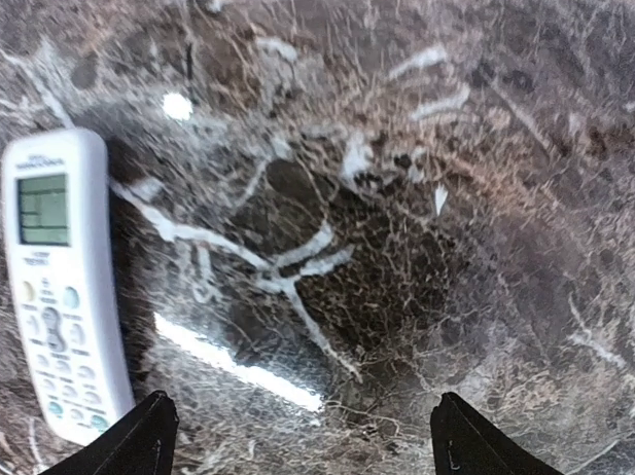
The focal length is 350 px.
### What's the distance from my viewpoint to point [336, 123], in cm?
Roughly 11.1 centimeters from the viewpoint.

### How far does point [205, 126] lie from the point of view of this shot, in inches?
Close to 4.4 inches.

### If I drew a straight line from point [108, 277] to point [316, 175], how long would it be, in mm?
~81 millimeters

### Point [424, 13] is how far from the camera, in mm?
103 millimeters or so.

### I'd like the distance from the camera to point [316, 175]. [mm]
113 millimeters, roughly.

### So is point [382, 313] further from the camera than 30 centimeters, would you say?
No.

